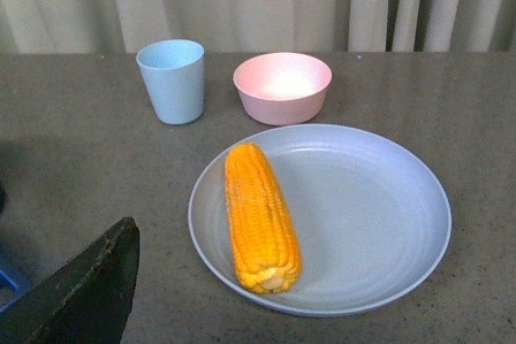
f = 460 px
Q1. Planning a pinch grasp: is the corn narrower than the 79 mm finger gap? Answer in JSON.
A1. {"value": true}

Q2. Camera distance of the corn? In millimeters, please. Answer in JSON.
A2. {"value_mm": 360}

